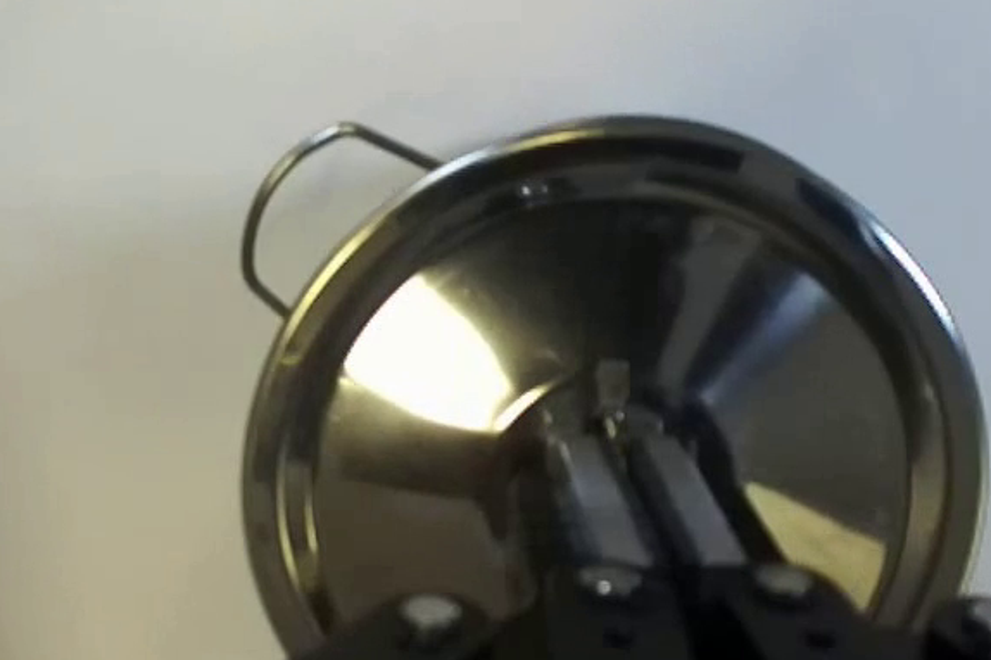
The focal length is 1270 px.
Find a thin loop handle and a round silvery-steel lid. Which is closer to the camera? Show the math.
Thin loop handle: pixel (370, 137), depth: about 25.4 cm
Round silvery-steel lid: pixel (624, 249), depth: about 18.8 cm
Depths: 18.8 < 25.4
Answer: round silvery-steel lid
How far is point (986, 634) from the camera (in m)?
0.119
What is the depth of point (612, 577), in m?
0.129
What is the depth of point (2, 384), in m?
0.272
